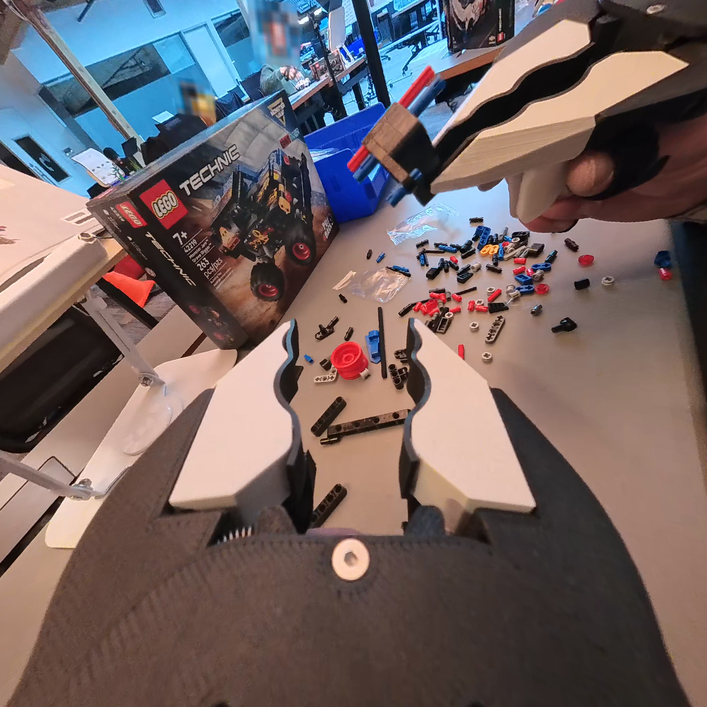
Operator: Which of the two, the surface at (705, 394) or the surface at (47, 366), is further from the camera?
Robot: The surface at (47, 366)
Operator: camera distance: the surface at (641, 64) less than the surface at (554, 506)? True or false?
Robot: False
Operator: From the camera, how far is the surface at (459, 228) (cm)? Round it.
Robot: 37 centimetres
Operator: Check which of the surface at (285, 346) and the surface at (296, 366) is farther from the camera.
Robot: The surface at (296, 366)
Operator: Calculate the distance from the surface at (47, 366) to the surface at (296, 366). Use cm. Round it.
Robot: 124 centimetres
